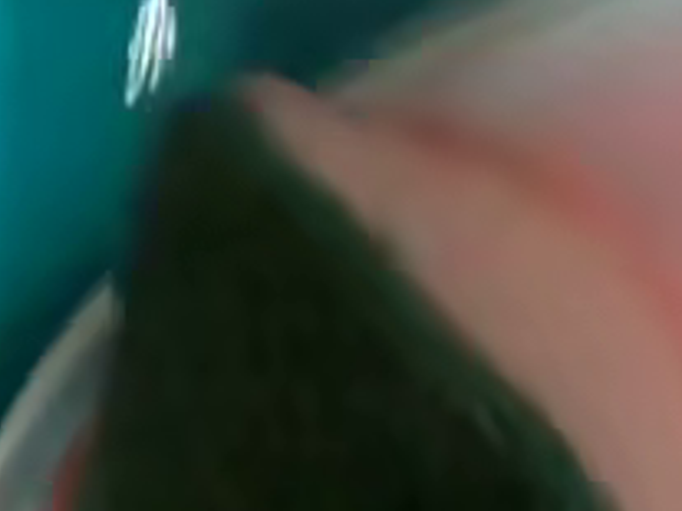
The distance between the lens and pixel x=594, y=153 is 99 millimeters.
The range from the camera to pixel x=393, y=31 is 98 millimeters.
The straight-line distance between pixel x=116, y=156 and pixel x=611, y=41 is 46 millimeters.
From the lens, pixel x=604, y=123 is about 99 millimeters away.
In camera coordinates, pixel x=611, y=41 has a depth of 96 millimeters.
